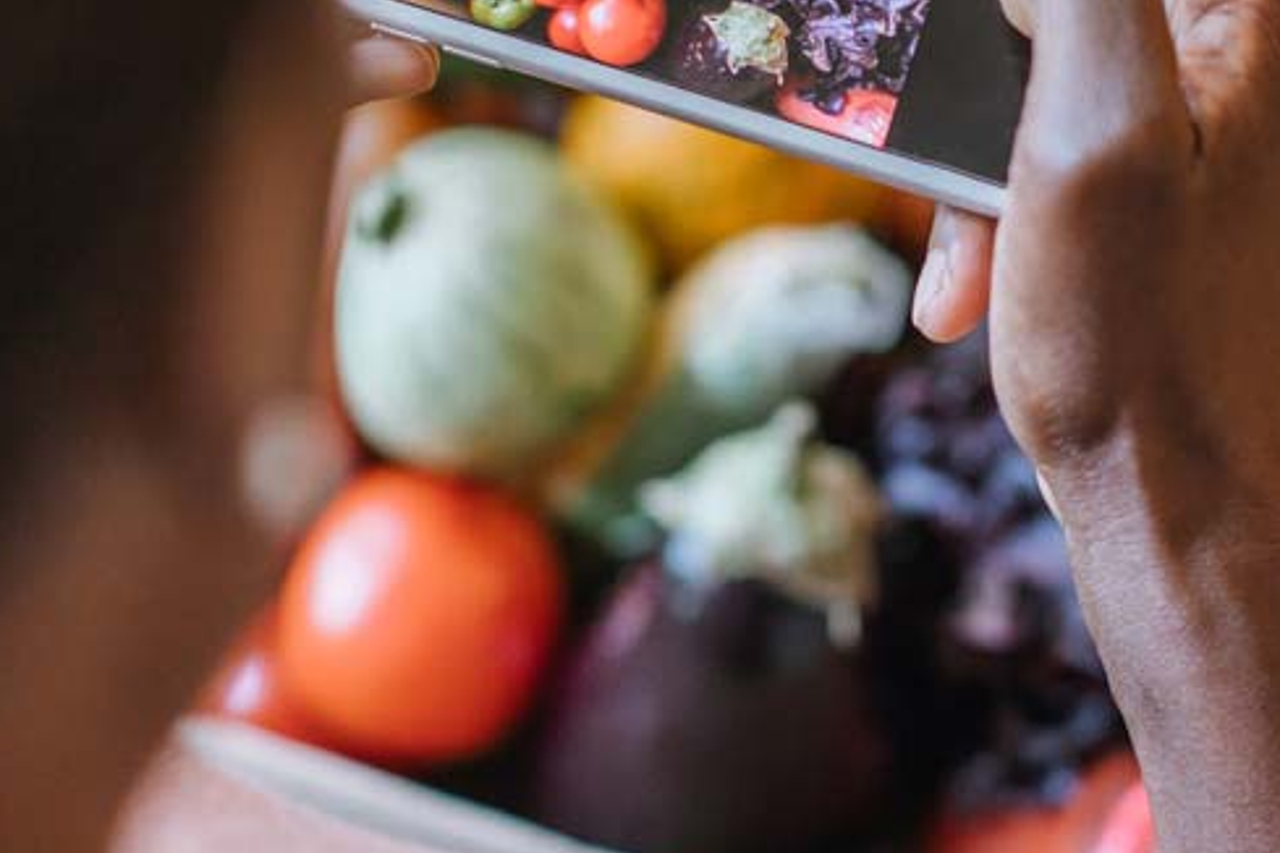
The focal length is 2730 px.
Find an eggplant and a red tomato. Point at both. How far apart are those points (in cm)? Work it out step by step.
Eggplant: at (710, 731), depth ≈ 58.2 cm
Red tomato: at (417, 616), depth ≈ 60.3 cm
Gap in the image plane ≈ 7.0 cm
Depth gap = 60.3 − 58.2 = 2.1 cm
Straight-line distance = √(gap in the image plane² + depth gap²) = √(7.0² + 2.1²) = 7.3 cm
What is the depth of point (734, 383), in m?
0.613
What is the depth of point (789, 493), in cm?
59.8
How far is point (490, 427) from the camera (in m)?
0.615
